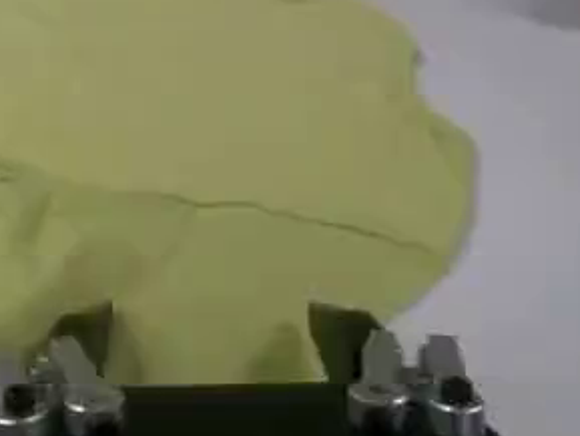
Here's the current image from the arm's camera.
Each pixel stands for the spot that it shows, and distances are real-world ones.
d(the spot at (514, 141), the spot at (376, 87)): 7.9 centimeters
depth difference (the spot at (227, 57) farther than the spot at (87, 131)): 8.7 centimeters
more distant: the spot at (488, 304) or the spot at (292, 57): the spot at (292, 57)
camera-to-spot at (376, 87) distance: 38.3 centimeters
more remote of the spot at (432, 191) and the spot at (514, 141): the spot at (514, 141)
